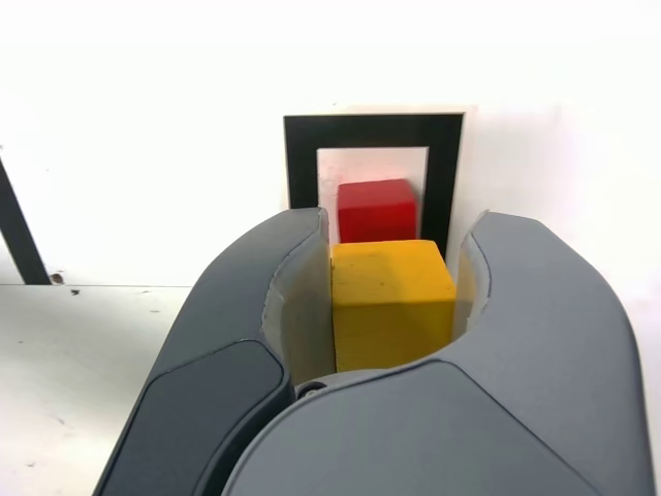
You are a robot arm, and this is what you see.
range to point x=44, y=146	23.2 cm
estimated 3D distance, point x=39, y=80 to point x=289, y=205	15.0 cm
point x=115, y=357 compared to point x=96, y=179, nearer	Point x=96, y=179
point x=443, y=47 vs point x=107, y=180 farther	Point x=107, y=180
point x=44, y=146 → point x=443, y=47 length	22.8 cm
